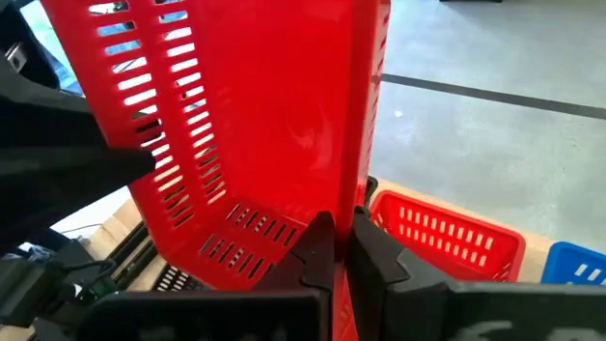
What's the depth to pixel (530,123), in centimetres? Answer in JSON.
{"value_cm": 155.1}
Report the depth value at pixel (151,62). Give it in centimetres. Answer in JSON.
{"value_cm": 15.7}
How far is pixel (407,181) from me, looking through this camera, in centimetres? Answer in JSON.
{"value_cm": 152.9}
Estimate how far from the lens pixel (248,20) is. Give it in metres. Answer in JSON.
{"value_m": 0.159}
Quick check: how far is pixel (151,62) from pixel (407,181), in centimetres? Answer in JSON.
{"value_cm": 149.8}
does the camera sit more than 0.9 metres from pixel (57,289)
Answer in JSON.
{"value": false}
